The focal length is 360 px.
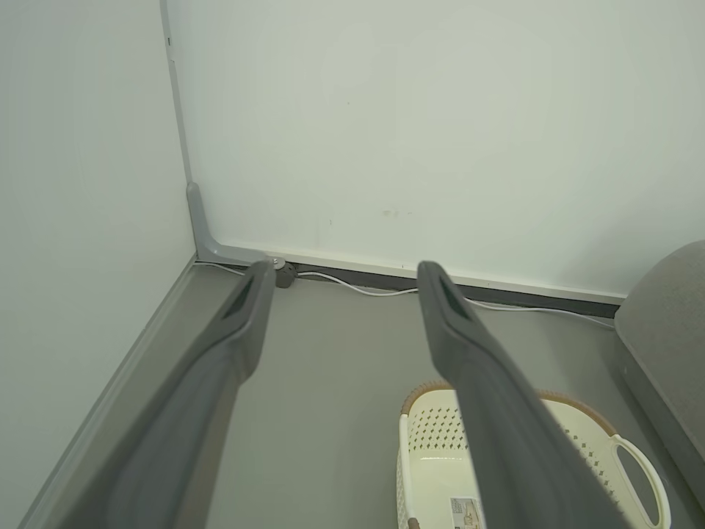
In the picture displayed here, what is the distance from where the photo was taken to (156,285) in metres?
0.565

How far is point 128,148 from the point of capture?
44.4 centimetres

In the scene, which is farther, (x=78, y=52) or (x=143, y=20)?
(x=143, y=20)

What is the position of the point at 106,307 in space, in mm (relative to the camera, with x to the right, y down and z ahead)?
(-317, 56, 442)

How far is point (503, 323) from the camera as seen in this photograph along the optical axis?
2.500ft

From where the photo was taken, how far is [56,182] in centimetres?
33.5

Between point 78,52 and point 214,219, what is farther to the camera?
point 214,219

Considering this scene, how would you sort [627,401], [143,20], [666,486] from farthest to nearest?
[627,401] → [666,486] → [143,20]

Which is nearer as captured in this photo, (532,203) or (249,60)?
(249,60)

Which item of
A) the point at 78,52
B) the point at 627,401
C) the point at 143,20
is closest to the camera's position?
the point at 78,52

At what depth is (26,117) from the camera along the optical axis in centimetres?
28.9

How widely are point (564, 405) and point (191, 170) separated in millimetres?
693

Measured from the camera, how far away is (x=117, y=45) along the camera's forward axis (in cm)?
39.5

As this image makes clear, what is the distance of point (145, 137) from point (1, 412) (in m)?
0.366

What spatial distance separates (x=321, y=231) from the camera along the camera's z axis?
72.8 cm

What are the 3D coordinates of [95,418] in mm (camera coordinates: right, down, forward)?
(-333, 200, 441)

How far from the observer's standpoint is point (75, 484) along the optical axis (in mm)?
415

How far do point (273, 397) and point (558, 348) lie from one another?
0.555 m

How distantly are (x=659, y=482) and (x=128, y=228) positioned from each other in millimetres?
695

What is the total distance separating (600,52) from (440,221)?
13.91 inches

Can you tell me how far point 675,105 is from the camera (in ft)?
1.843

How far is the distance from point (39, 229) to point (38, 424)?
20.3cm

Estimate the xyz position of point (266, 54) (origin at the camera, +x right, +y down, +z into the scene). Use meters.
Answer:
(-0.131, -0.324, 0.530)
